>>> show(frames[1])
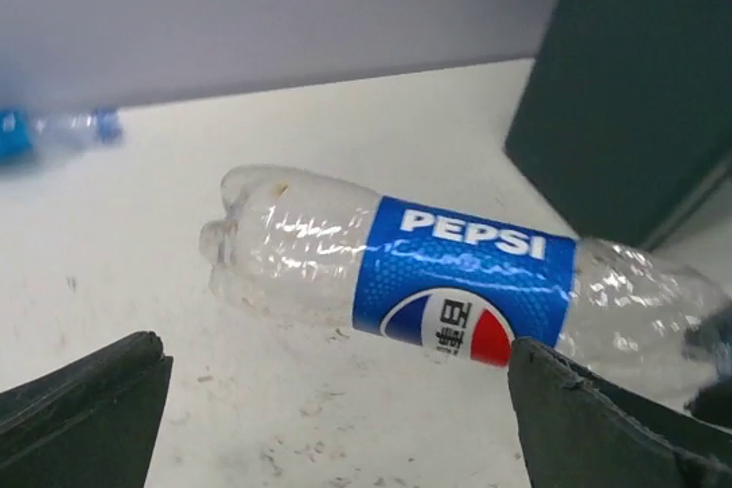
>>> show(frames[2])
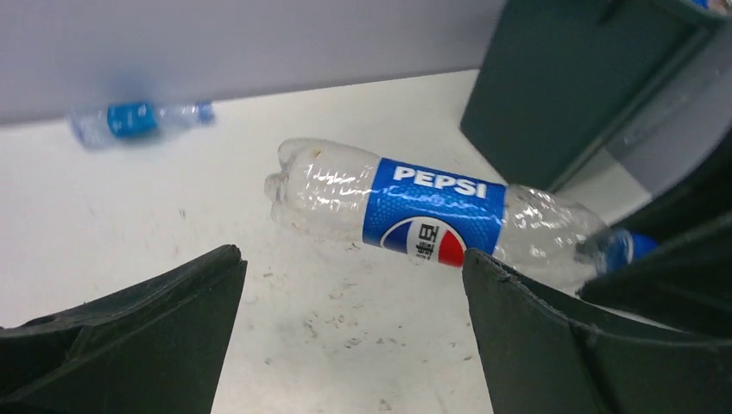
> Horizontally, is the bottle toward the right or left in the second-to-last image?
Left
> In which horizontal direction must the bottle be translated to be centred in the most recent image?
Right
